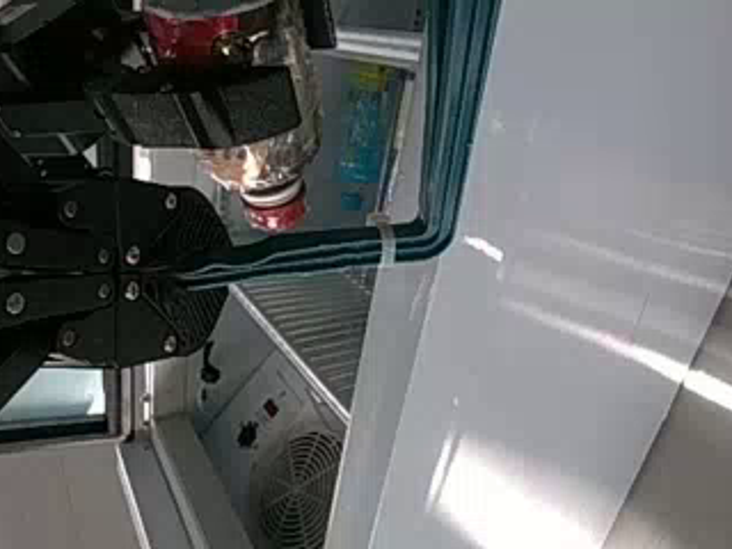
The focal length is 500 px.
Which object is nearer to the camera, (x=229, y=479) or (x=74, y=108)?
(x=74, y=108)

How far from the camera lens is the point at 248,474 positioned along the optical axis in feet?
1.89

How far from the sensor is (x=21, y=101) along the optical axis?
22.5cm

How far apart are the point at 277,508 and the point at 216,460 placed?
105 millimetres

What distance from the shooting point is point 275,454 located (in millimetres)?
570

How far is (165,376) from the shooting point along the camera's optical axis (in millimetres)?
602

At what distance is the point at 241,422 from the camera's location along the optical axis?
60.4 centimetres

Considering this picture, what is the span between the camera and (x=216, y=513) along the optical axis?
526mm

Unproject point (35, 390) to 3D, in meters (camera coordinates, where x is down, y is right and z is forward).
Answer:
(0.134, -0.382, 0.587)

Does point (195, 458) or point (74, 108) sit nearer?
point (74, 108)

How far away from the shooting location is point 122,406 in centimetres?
60.2

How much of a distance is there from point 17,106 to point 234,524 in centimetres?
44.6

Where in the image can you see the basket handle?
(454, 138)

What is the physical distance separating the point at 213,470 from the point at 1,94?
1.504ft

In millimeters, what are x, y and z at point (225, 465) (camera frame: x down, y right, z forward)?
(226, -166, 594)

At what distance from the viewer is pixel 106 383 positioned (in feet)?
1.95

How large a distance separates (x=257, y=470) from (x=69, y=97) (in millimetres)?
465
